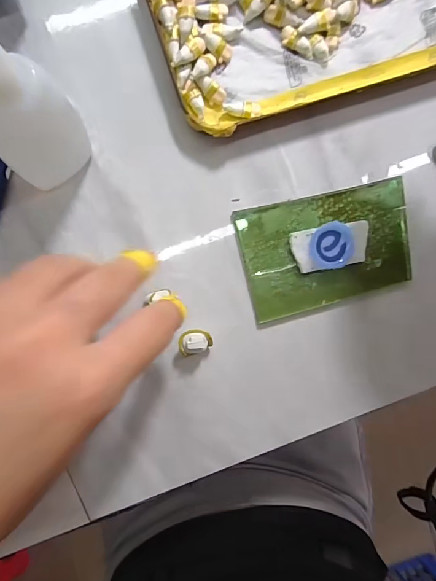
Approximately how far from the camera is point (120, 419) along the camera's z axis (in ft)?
0.676

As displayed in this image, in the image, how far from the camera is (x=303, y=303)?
0.221 m

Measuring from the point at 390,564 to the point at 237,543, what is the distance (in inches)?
41.85

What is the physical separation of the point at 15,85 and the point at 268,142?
139 mm

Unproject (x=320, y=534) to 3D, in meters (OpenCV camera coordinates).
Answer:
(0.103, 0.243, 0.318)

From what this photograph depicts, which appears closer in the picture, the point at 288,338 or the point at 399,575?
the point at 288,338

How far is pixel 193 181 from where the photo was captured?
0.220 meters

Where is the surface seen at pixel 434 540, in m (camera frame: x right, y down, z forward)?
(0.670, 0.774, 1.011)

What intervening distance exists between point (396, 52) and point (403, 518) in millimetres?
1287

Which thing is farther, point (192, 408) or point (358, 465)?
point (358, 465)

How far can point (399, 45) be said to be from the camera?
0.231 m

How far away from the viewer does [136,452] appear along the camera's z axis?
0.681ft

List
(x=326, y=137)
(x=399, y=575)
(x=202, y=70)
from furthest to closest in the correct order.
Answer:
(x=399, y=575) > (x=326, y=137) > (x=202, y=70)

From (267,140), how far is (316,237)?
0.217ft

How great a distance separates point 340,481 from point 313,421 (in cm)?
21.7

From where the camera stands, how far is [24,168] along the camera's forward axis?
0.185m

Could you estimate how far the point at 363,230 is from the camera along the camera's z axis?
0.735ft

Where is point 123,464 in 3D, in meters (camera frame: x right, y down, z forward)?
(-0.062, 0.113, 0.206)

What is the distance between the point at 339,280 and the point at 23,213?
0.195m

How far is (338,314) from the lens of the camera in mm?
226

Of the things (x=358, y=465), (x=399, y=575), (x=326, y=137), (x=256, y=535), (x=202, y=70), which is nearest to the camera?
(x=202, y=70)

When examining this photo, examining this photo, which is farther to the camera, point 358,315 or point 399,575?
point 399,575

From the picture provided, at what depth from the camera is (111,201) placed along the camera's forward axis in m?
0.212
